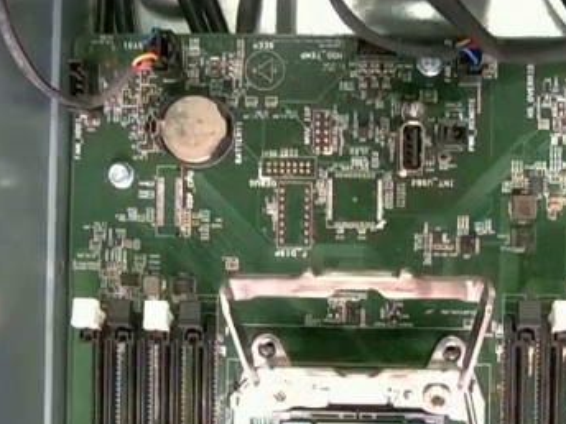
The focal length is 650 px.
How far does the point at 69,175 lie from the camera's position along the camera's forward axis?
8.24 inches

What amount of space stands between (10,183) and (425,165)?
0.116m

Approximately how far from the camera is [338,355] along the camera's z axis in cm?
19.8

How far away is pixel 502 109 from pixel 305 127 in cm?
6.0

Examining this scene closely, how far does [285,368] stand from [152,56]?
9.8cm

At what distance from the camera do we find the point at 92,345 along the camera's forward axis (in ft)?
0.667

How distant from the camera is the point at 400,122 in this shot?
19.5 cm

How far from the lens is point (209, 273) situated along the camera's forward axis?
0.666 feet

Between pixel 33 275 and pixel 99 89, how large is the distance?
59mm

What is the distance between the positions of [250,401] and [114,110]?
0.098 metres

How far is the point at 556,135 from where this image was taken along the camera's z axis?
7.44 inches

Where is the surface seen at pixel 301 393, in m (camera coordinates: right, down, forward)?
(0.006, 0.053, 0.194)

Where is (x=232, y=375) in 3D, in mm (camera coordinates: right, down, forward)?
(-15, 50, 202)

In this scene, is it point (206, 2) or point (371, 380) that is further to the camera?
point (206, 2)

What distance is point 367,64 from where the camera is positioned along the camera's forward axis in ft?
0.643

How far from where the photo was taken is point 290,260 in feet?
0.656

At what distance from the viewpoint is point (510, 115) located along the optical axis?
191mm

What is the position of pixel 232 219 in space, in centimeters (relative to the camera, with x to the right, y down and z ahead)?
(-1.5, 0.2, 20.2)

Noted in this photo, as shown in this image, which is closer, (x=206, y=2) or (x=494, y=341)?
(x=494, y=341)

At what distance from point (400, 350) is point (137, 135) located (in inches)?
4.09
